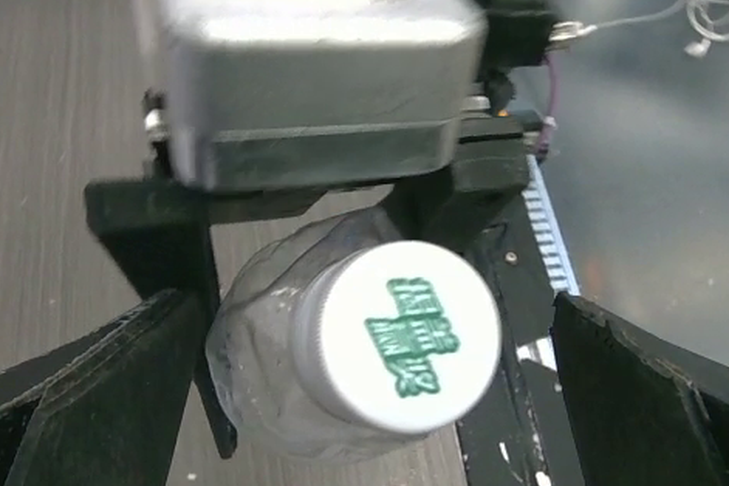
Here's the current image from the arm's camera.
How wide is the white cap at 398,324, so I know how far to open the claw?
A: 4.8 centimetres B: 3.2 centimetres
B
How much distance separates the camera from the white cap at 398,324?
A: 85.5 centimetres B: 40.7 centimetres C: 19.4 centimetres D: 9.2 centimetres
D
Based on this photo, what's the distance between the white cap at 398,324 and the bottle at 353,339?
0.7 centimetres
